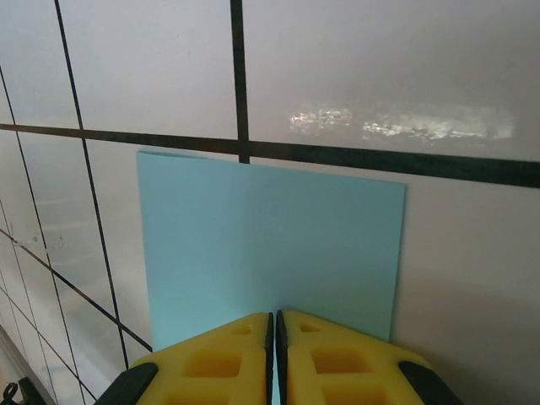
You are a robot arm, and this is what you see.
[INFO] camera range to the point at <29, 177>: 0.215 metres.
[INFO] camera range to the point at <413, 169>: 0.061 metres.
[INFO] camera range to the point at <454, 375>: 0.066 metres.
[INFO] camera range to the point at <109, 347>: 0.199 metres.
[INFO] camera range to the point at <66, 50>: 0.137 metres.
